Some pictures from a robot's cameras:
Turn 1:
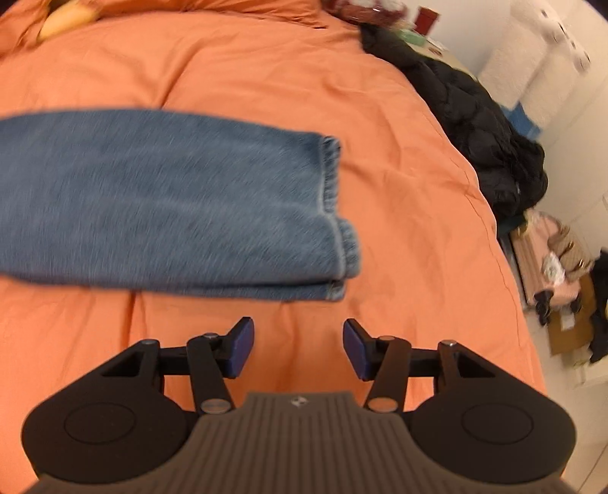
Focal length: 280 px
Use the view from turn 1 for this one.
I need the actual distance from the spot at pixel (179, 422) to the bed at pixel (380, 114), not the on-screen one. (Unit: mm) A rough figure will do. around 372 millimeters
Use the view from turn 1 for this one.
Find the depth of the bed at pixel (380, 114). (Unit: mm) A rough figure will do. around 321 millimeters
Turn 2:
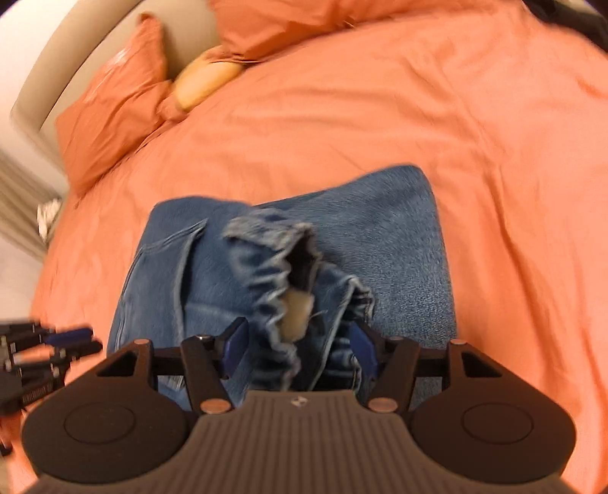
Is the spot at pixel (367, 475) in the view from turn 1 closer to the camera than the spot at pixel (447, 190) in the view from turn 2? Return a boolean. true
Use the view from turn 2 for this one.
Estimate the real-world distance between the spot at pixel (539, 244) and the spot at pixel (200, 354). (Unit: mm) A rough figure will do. around 230 millimeters
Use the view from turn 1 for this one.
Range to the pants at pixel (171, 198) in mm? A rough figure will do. around 213 millimeters
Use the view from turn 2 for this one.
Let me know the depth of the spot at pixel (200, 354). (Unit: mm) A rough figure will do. around 80 millimeters
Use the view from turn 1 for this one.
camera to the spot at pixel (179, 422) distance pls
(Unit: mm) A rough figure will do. around 48 millimeters
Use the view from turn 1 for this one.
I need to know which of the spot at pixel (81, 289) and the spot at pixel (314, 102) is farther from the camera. the spot at pixel (314, 102)
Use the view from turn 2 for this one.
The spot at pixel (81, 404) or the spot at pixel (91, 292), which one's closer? the spot at pixel (81, 404)
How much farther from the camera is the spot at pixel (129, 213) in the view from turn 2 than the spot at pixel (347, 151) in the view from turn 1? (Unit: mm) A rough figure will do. 207 millimeters
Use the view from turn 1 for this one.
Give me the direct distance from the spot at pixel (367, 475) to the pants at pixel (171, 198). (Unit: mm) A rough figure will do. around 231 millimeters
